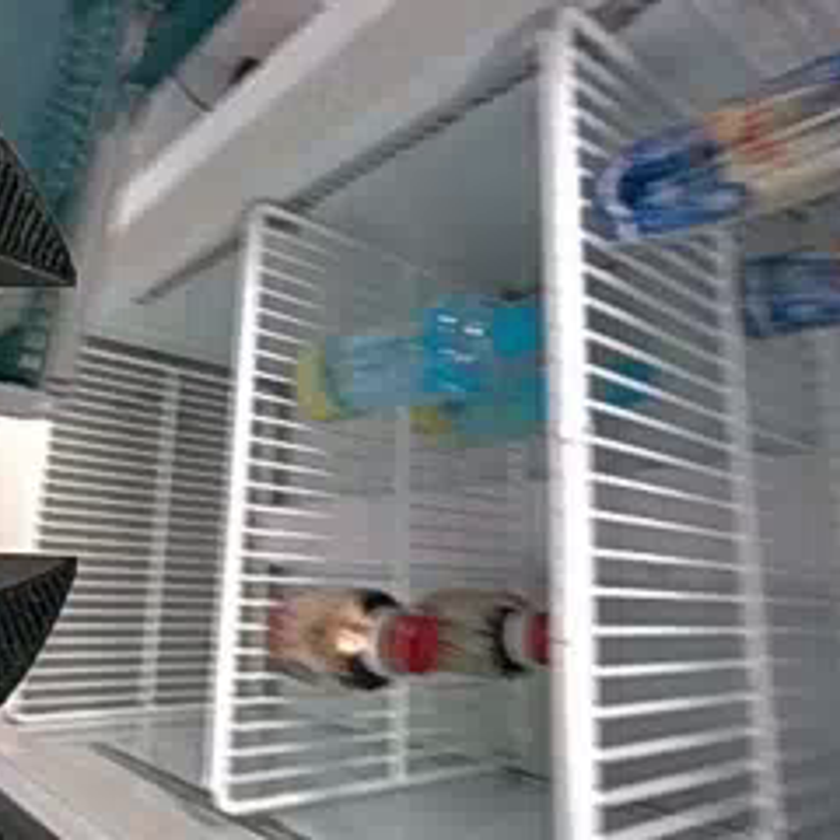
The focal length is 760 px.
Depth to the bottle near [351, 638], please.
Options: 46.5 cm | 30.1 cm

46.5 cm

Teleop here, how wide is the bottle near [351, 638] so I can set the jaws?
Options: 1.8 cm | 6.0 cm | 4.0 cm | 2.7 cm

6.0 cm

